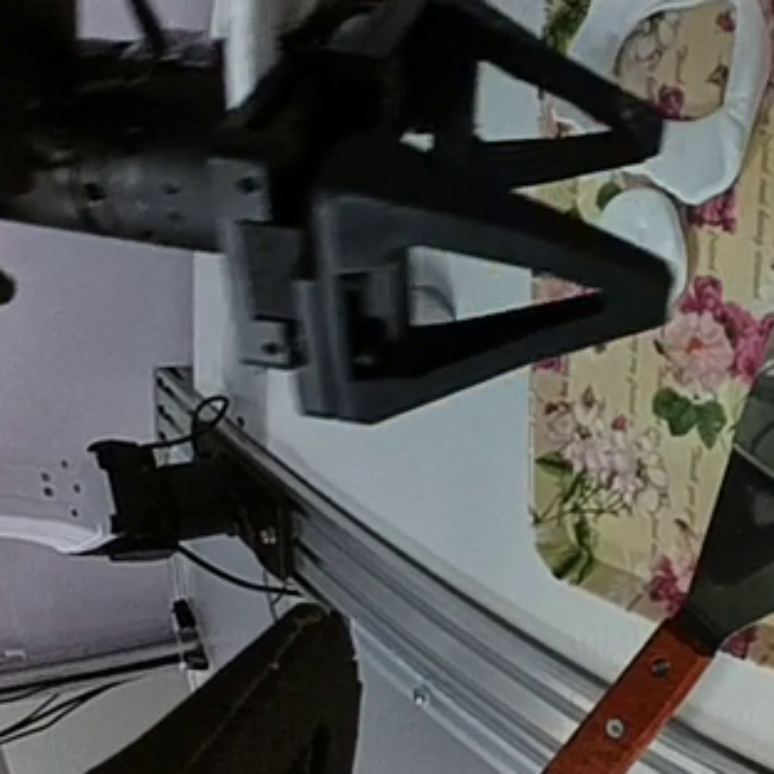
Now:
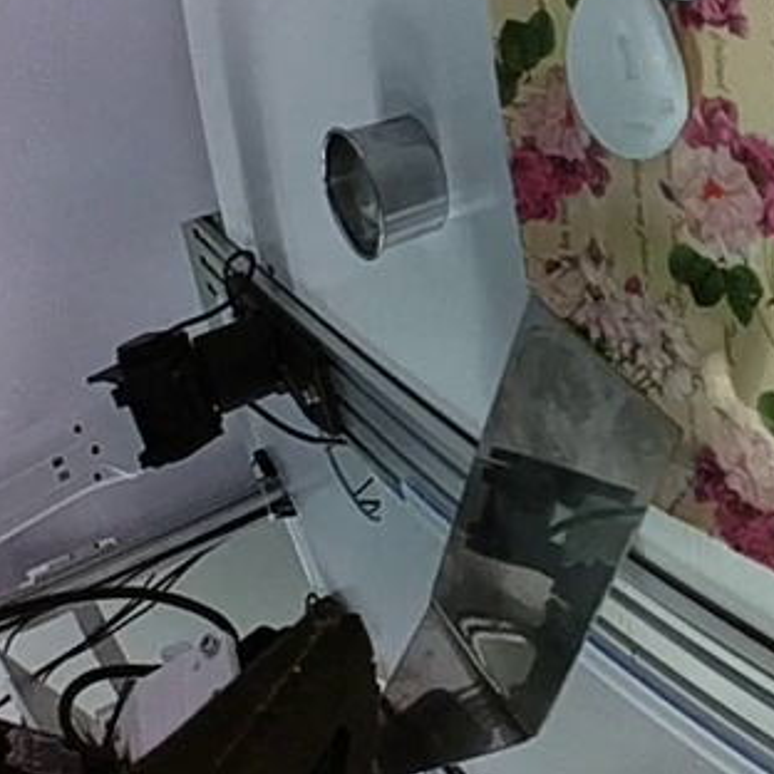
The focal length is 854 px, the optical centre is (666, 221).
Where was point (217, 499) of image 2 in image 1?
[130, 639]
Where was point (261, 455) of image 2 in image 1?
[181, 606]
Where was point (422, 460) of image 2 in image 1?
[379, 598]
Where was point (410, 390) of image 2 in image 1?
[376, 534]
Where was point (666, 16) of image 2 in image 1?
[677, 216]
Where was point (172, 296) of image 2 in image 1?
[131, 433]
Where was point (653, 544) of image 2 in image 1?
[600, 657]
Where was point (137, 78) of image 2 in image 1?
hidden
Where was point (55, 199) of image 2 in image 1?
[45, 313]
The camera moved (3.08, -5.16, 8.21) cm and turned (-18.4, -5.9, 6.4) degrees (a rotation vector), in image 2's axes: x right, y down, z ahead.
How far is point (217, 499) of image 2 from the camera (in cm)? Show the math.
Match in image 1: (130, 639)
Lens distortion: too large to triangulate
Depth ≈ 78.8 cm
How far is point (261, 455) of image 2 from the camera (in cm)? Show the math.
Match in image 1: (181, 606)
Lens distortion: too large to triangulate
Depth ≈ 82.1 cm
